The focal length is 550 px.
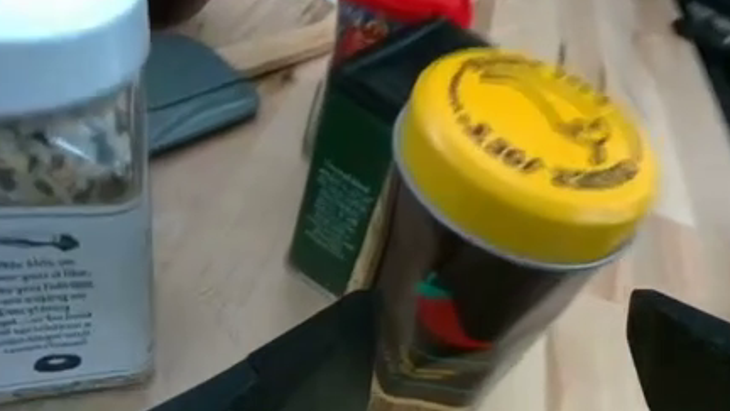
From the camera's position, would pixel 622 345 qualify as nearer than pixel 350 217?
No

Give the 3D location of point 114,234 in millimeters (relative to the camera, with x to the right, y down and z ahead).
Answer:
(-48, 6, 112)

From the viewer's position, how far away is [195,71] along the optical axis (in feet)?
0.824

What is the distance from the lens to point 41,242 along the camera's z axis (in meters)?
0.109

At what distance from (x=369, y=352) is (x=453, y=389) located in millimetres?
34

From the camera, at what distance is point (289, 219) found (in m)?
0.218

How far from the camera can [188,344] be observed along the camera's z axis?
17.6 centimetres

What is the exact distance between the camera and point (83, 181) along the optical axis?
10.3 centimetres

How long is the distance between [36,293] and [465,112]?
94mm

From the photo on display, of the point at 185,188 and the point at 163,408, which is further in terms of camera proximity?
the point at 185,188

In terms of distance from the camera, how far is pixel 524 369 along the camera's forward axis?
0.630 ft

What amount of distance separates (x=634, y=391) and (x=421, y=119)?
167 mm

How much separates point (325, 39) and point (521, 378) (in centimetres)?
20.5

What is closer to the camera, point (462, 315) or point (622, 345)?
point (462, 315)

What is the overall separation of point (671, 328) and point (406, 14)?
142 mm

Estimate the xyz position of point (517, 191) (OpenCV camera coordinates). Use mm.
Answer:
(23, -2, 80)

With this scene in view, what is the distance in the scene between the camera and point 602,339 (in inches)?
8.27

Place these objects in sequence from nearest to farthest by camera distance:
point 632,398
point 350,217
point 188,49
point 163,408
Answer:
point 163,408 < point 350,217 < point 632,398 < point 188,49

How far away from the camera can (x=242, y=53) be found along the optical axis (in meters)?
0.276

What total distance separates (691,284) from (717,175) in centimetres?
11.8

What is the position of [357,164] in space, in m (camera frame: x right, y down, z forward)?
(-0.002, -0.011, 0.154)

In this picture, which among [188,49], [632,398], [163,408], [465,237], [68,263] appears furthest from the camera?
[188,49]

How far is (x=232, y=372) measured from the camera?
0.072 metres
